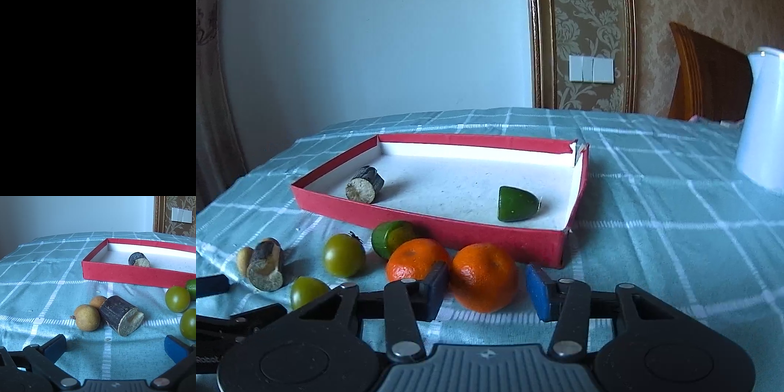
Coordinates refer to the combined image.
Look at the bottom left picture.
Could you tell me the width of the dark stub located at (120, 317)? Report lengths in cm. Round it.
3
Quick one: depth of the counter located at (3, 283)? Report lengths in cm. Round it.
28
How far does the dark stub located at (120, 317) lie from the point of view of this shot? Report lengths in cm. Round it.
15
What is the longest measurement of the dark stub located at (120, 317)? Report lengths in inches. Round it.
2
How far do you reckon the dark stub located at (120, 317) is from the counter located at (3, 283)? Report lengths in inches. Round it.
11
